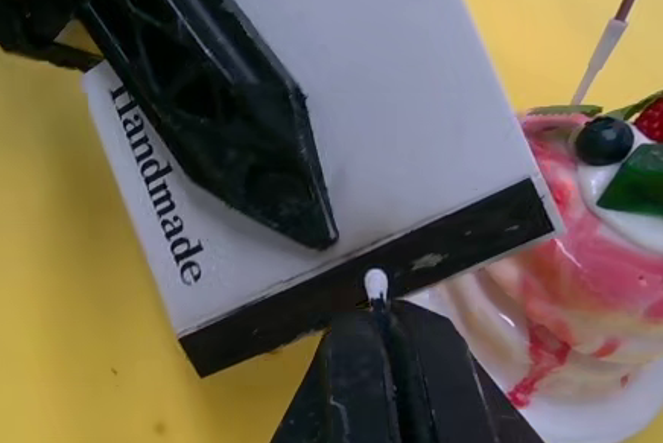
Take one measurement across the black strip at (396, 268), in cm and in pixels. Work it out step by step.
Physical span: about 7.9 cm
Edges: (191, 360), (542, 204)
Span in pixels = sqrt((542 - 191)^2 + (360 - 204)^2) = 384 px
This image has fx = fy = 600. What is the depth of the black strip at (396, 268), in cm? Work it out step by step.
Distance = focal length * physical span / span in pixels = 600 * 7.9 / 384 = 12.3 cm
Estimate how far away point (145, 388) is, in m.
0.18
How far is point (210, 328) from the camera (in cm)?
12.6
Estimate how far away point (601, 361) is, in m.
0.18
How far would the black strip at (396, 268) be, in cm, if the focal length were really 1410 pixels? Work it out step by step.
Distance = focal length * physical span / span in pixels = 1410 * 7.9 / 384 = 29.0 cm
